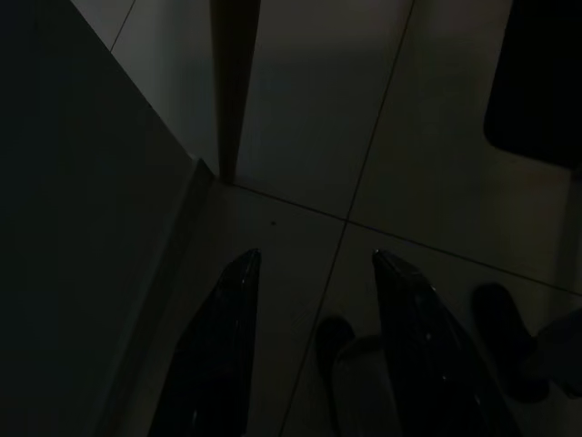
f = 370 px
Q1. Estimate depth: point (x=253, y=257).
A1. 3.9 in

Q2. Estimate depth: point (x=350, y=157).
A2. 27.8 in

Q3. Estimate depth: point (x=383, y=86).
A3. 29.1 in

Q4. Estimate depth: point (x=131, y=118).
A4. 15.8 in

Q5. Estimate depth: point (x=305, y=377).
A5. 24.7 in

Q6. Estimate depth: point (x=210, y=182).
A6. 27.2 in

